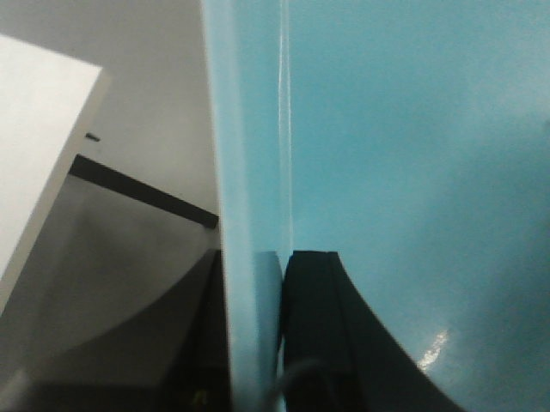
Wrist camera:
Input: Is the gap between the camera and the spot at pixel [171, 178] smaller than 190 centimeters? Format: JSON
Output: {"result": true}
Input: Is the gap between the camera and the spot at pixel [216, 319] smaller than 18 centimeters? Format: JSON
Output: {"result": true}
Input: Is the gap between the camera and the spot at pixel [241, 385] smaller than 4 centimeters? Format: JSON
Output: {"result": false}
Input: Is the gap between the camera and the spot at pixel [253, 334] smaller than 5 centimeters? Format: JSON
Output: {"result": false}
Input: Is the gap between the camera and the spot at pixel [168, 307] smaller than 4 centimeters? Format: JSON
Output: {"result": false}
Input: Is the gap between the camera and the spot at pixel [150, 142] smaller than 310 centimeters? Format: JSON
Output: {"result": true}
